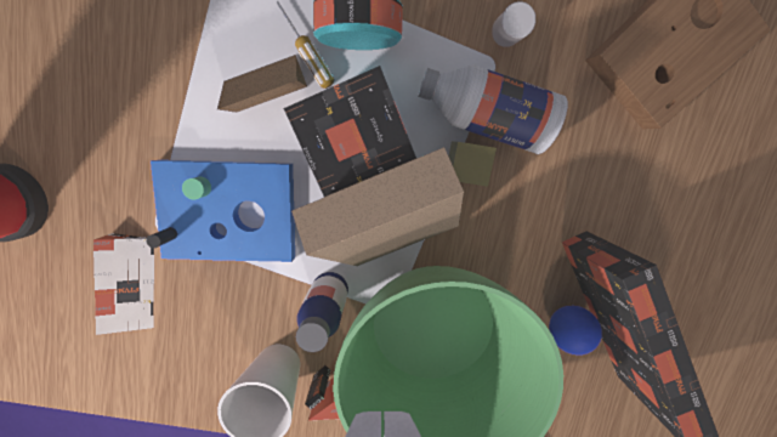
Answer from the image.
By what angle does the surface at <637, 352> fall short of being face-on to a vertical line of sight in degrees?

90

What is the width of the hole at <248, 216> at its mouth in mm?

37

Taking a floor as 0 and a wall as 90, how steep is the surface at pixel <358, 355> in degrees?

74

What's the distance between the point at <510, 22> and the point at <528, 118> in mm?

96

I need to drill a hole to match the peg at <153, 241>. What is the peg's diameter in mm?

15

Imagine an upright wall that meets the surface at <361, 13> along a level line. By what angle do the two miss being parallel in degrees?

82

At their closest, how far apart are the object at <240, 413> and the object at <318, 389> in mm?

13

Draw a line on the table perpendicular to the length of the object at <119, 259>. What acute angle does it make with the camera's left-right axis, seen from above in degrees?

8

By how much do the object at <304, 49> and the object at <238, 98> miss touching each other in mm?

6

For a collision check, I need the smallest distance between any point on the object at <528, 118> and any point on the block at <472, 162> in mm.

8

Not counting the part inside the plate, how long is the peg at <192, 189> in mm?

19

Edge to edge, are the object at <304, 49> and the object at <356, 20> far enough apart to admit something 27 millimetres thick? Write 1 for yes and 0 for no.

0

